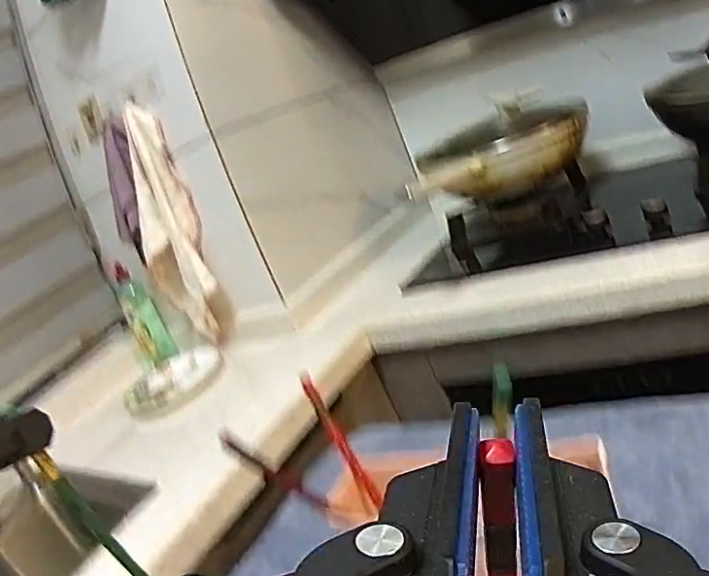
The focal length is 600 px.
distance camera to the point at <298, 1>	115.4 centimeters
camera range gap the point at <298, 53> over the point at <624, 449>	62.5 centimeters
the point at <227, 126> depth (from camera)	97.0 centimeters
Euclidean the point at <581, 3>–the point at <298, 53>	56.7 centimeters
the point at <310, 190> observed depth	111.7 centimeters
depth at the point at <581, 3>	101.6 centimeters
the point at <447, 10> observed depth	111.7 centimeters
